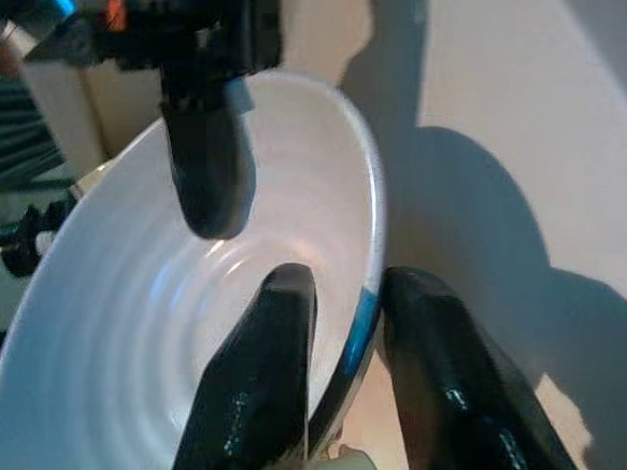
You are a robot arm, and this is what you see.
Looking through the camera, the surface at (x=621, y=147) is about 12 cm away.
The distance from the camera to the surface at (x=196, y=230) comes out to 20 cm.
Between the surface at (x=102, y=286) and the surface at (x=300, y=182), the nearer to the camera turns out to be the surface at (x=300, y=182).
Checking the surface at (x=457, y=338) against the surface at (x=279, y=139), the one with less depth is the surface at (x=457, y=338).
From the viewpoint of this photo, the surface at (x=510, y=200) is 16 cm away.
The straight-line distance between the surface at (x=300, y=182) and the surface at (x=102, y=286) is 11 cm.
